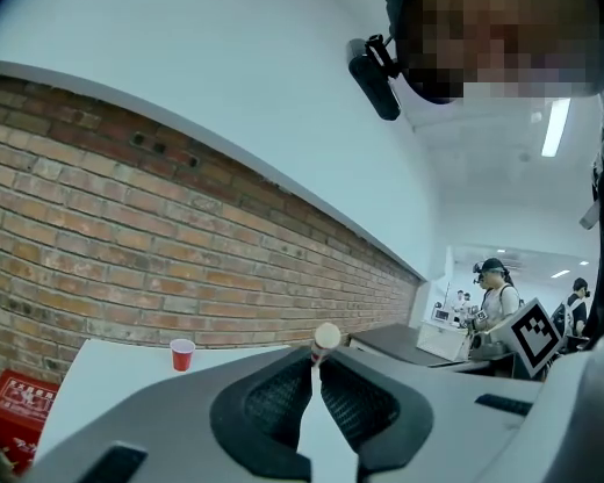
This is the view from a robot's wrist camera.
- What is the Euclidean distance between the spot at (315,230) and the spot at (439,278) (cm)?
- The Euclidean distance from the spot at (315,230) to the spot at (439,278) measures 268.9 cm.
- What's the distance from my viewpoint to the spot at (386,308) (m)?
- The camera is separated from the spot at (386,308) by 1.903 m.
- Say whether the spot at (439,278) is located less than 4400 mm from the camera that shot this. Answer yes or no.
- yes
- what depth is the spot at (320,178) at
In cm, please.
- The depth of the spot at (320,178) is 76.3 cm.
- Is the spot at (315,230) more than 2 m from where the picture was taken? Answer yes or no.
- no
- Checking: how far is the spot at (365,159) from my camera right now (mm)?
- From the viewpoint of this photo, the spot at (365,159) is 988 mm away.
